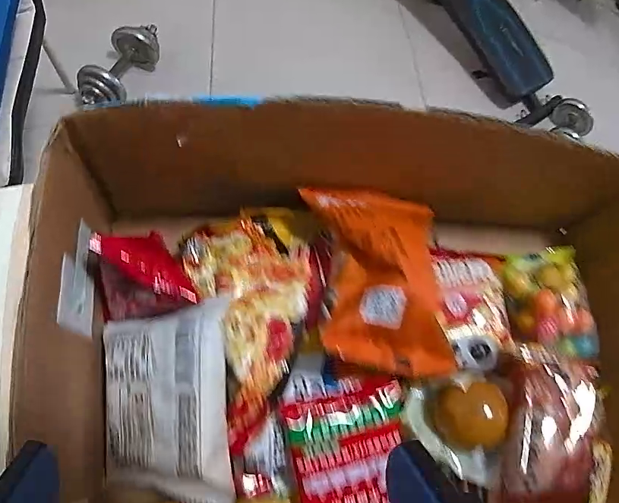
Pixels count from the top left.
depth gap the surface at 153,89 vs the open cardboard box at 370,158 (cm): 89.7
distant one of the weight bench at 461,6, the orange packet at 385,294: weight bench
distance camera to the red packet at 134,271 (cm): 20.3
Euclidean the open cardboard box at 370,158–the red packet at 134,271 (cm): 12.4
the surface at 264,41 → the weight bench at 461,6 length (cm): 60.7
